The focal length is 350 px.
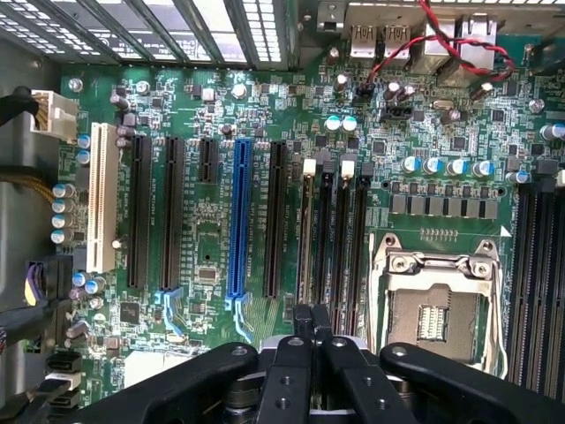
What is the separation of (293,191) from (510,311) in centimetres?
14.4

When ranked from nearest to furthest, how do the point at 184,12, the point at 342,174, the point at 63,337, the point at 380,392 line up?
the point at 380,392 → the point at 184,12 → the point at 342,174 → the point at 63,337

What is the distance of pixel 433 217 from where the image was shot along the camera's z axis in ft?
0.659

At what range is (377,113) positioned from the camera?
201 millimetres

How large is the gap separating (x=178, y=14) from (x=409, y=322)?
198 mm

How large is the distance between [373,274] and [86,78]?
20.8 centimetres

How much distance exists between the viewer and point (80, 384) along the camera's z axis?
0.216 m

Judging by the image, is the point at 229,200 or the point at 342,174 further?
the point at 229,200

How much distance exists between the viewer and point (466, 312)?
0.200 meters

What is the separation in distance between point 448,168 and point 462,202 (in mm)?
21

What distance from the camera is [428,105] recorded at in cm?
19.9

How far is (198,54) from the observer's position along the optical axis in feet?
0.622

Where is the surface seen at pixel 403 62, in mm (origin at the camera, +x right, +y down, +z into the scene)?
(66, -84, 188)

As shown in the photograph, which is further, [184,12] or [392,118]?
[392,118]

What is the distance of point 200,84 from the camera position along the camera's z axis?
0.206 m

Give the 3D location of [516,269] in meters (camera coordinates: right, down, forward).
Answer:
(0.135, 0.031, 0.199)

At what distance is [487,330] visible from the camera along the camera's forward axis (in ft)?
0.650
